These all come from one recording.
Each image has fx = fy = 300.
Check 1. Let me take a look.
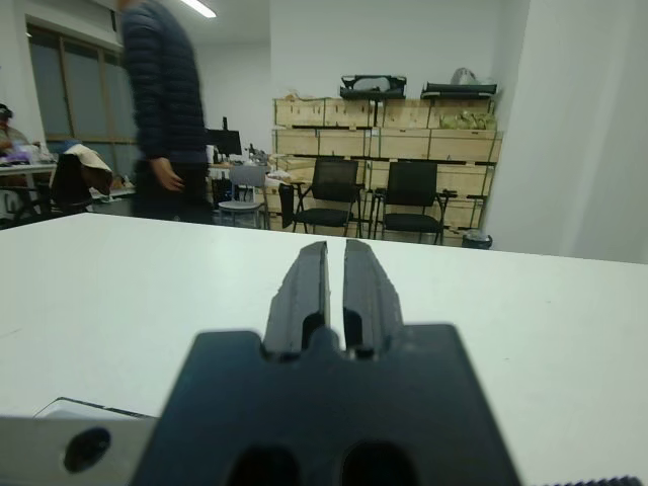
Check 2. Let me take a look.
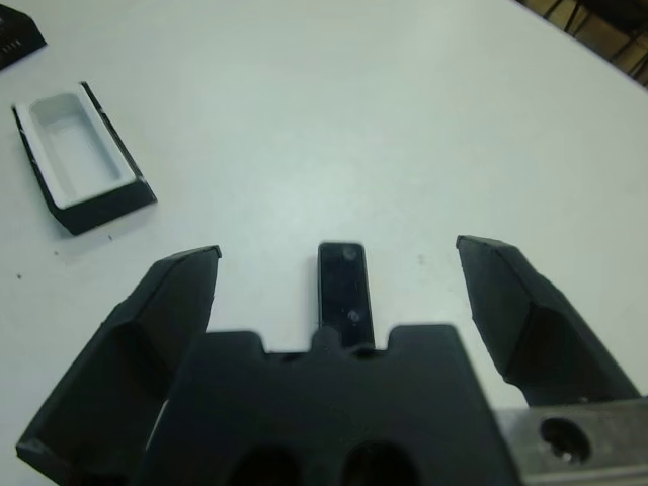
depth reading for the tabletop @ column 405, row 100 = 0.27 m
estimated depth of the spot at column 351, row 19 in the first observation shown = 2.85 m
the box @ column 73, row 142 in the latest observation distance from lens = 0.20 m
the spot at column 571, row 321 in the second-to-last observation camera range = 0.36 m
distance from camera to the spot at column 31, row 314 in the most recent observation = 0.15 m
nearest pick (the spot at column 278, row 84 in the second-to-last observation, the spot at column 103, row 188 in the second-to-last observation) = The spot at column 103, row 188 in the second-to-last observation
